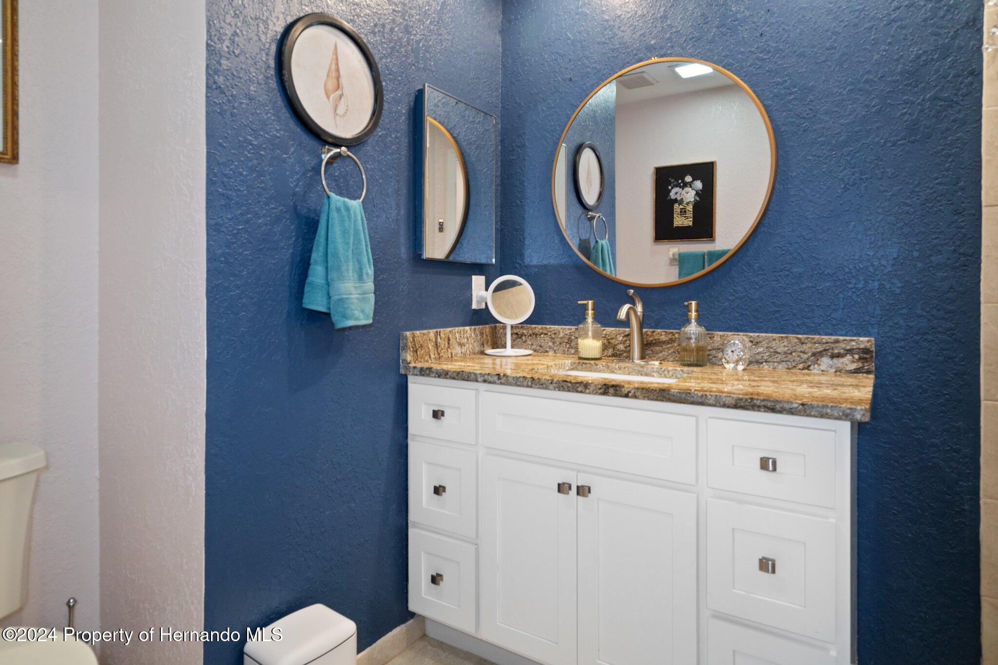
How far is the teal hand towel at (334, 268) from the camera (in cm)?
147.9
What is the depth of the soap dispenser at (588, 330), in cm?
193.2
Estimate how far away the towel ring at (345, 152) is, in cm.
149.3
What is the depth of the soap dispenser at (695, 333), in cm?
173.4
